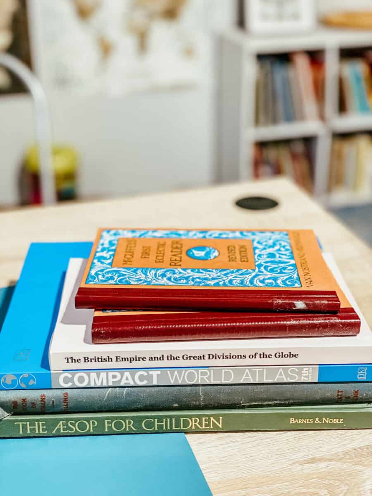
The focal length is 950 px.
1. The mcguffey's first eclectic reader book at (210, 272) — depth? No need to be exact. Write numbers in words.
Seven hundred seventeen millimetres
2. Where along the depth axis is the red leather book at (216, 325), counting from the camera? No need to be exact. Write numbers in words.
Six hundred eighty-six millimetres
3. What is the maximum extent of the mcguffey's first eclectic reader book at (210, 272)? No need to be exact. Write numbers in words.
One hundred eighty-five millimetres
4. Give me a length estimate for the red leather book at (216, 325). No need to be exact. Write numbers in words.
One hundred ninety-four millimetres
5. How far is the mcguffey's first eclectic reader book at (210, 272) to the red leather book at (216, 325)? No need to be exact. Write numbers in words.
Forty-nine millimetres
